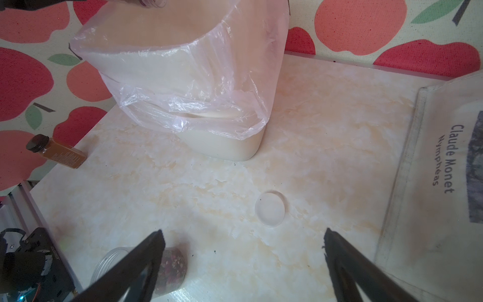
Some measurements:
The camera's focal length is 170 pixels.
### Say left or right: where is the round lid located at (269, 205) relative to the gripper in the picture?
right

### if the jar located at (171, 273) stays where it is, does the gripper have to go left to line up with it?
yep

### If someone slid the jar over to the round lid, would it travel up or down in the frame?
up

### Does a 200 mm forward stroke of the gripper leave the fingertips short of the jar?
nope

